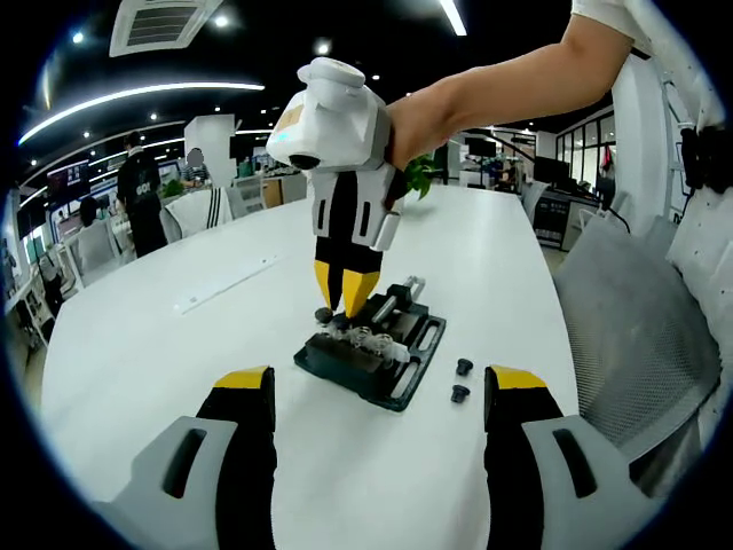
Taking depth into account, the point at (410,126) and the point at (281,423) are 28.0cm apart.
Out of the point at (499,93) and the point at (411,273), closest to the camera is the point at (499,93).
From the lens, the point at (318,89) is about 11.4cm away.
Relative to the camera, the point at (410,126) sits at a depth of 16.7cm.
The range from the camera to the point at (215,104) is 353.5cm.
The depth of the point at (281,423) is 17.8cm.
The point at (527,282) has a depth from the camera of 39.8cm.
